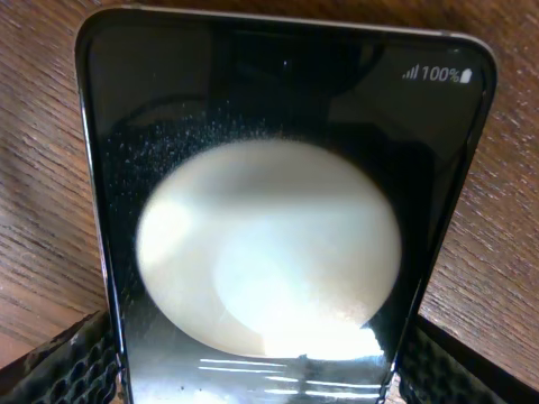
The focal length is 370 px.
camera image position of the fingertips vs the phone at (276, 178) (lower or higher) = lower
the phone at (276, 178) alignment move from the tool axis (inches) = 0.1 right, then 1.8 up
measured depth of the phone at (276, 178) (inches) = 2.7
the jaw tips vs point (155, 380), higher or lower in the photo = higher
